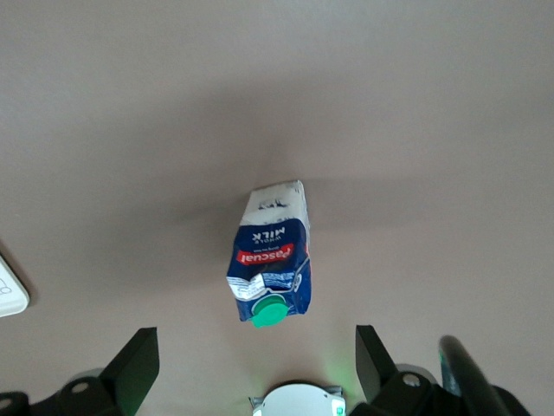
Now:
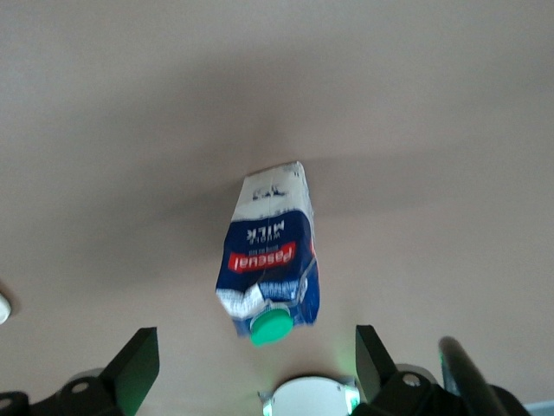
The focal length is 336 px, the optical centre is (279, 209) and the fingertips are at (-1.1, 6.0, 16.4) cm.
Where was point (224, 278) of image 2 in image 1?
[234, 268]
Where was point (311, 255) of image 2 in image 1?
[305, 254]
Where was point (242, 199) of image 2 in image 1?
[249, 209]
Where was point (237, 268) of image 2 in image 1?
[244, 261]
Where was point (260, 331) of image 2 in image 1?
[260, 314]
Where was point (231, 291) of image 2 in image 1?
[238, 279]
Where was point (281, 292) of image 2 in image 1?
[280, 281]
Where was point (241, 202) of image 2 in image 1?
[248, 211]
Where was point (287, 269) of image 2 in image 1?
[286, 264]
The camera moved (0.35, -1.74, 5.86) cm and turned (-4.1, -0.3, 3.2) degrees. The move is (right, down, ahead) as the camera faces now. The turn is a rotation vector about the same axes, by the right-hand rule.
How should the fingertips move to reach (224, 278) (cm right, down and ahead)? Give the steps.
In image 1: (234, 268)
Lens distortion: small
Corrected for the turn = (234, 268) rotated by (4.1, 0.3, -3.2) degrees = (239, 246)
Parallax in y = 246 - 278 = -32 px
Pixels from centre = 246 - 209 = 37 px
Depth = (focal length · move down - pixels from centre · move ahead) / parallax = (336 · (-1.74) - 37 · 5.86) / (-32) = (-584.64 - 216.82) / (-32) = -801.46 / (-32) = 25.0 cm
Right of the camera = (x - centre x) · depth / focal length = (224 - 279) · 25.0 / 336 = -4.1 cm
Down from the camera = (y - centre y) · depth / focal length = (278 - 209) · 25.0 / 336 = 5.1 cm
Offset = (right, down, depth) - fingertips = (-4.1, 5.1, 25.0) - (-1.1, 6.0, 16.4) = (-3.0, -0.9, 8.6) cm
Is that point where the fingertips would close? no
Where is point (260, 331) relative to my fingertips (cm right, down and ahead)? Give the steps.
In image 1: (260, 314)
Lens distortion: small
Corrected for the turn = (260, 314) rotated by (4.1, 0.3, -3.2) degrees = (267, 289)
Parallax in y = 289 - 331 = -42 px
Pixels from centre = 289 - 209 = 80 px
Depth = (focal length · move down - pixels from centre · move ahead) / parallax = (336 · (-1.74) - 80 · 5.86) / (-42) = (-584.64 - 468.8) / (-42) = -1053.44 / (-42) = 25.1 cm
Right of the camera = (x - centre x) · depth / focal length = (260 - 279) · 25.1 / 336 = -1.4 cm
Down from the camera = (y - centre y) · depth / focal length = (331 - 209) · 25.1 / 336 = 9.1 cm
Offset = (right, down, depth) - fingertips = (-1.4, 9.1, 25.1) - (-1.1, 6.0, 16.4) = (-0.3, 3.1, 8.7) cm
Is that point where the fingertips would close? no
